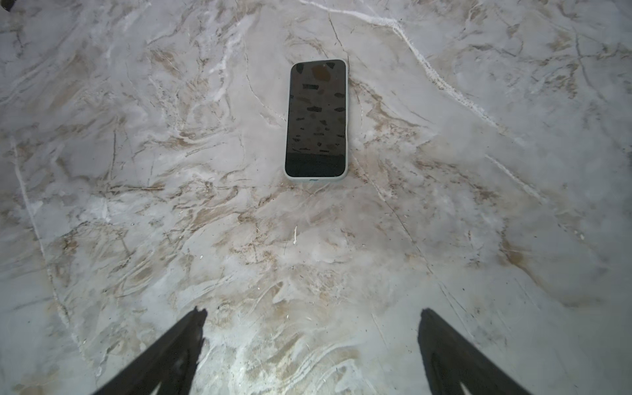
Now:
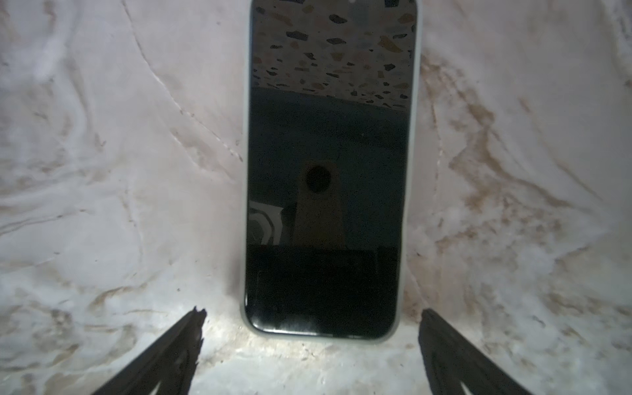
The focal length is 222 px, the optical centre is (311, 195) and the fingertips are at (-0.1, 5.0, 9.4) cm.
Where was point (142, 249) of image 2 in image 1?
[244, 155]
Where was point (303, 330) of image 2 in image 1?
[308, 175]
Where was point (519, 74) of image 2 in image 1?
[390, 83]
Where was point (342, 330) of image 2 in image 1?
[323, 174]
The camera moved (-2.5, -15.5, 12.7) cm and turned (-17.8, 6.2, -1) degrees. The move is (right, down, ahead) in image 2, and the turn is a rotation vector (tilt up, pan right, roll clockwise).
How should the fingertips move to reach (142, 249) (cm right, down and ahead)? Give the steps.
Match in image 1: (244, 155)
Lens distortion: small
Without the rotation = (244, 155) rotated by (17.8, -6.2, 1) degrees = (208, 71)
Shift in y = 71 - 249 = -178 px
Pixels from centre = 71 - 195 = -124 px
Depth = (focal length · move down - pixels from centre · move ahead) / shift = (222 · (-15.5) - (-124) · 12.7) / (-178) = (-3441 - (-1574.8)) / (-178) = -1866.2 / (-178) = 10.5 cm
Right of the camera ≈ -8.0 cm
Down from the camera ≈ 2.4 cm
Offset = (right, down, depth) - fingertips = (-8.0, 2.4, 10.5) - (-0.1, 5.0, 9.4) = (-7.9, -2.6, 1.1) cm
Between the fingers? no
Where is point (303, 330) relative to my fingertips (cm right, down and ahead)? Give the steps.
Match in image 1: (308, 175)
Lens distortion: small
Without the rotation = (308, 175) rotated by (17.8, -6.2, 1) degrees = (283, 100)
Shift in y = 100 - 330 = -230 px
Pixels from centre = 100 - 195 = -95 px
Depth = (focal length · move down - pixels from centre · move ahead) / shift = (222 · (-15.5) - (-95) · 12.7) / (-230) = (-3441 - (-1206.5)) / (-230) = -2234.5 / (-230) = 9.7 cm
Right of the camera ≈ -0.4 cm
Down from the camera ≈ 5.5 cm
Offset = (right, down, depth) - fingertips = (-0.4, 5.5, 9.7) - (-0.1, 5.0, 9.4) = (-0.3, 0.5, 0.3) cm
Between the fingers? yes
